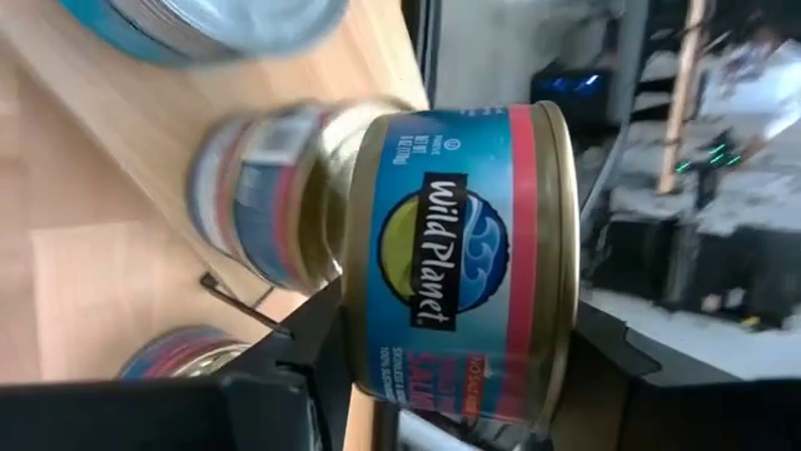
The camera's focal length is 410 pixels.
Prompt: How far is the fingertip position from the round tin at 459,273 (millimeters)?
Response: 30 mm, roughly.

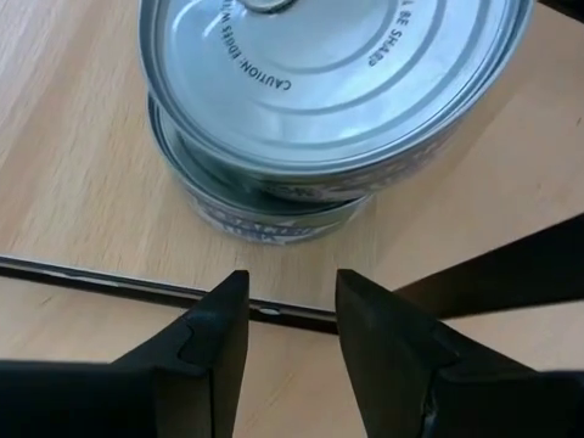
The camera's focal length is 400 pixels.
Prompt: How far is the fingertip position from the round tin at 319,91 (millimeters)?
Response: 53 mm, roughly.

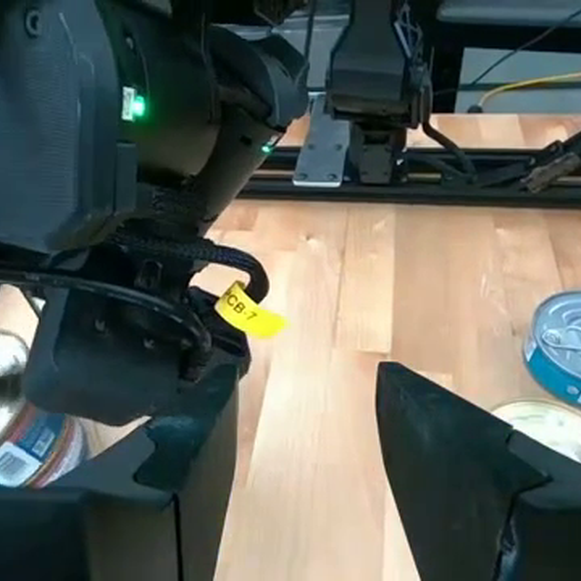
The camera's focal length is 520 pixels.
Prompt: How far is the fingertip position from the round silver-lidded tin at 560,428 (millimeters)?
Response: 274 mm, roughly.

